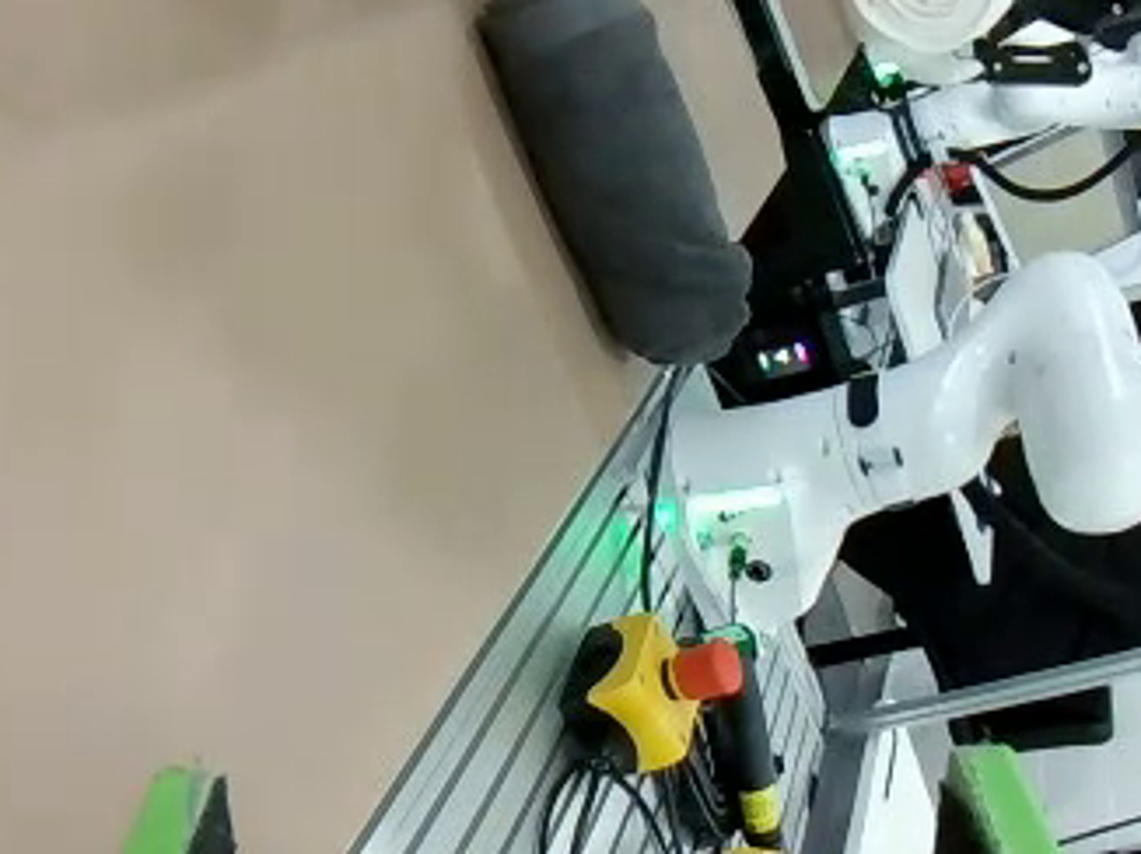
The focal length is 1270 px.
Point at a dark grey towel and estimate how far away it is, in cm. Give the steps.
Location: (596, 106)
Endpoints: (544, 192), (694, 132)
Apparent size = √((694 − 544)² + (192 − 132)²) = 162 px
Real size ≈ 7.8 cm
Distance = focal length × real size / apparent size = 1270 × 7.8 / 162 = 61.1 cm
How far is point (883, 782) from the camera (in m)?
1.24
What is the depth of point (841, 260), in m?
1.99
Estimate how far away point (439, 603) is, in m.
0.44
